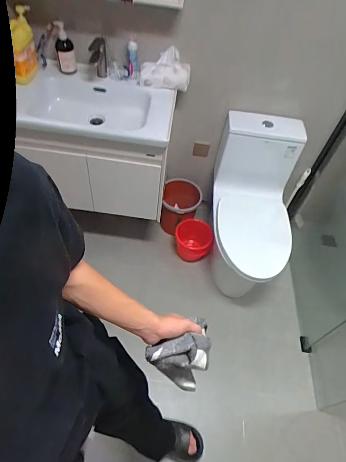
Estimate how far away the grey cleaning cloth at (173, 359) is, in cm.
68.1
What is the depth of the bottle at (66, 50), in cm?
130.5
